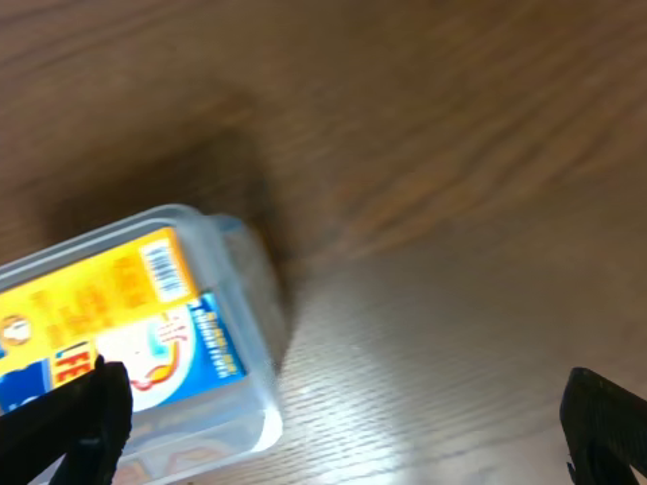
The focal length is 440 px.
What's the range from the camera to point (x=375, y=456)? Approximately 0.321 m.
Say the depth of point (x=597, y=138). Approximately 0.272 m.
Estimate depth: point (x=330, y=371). Approximately 0.315 m.
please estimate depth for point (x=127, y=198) Approximately 0.311 m.
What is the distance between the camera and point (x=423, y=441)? Approximately 0.316 m.
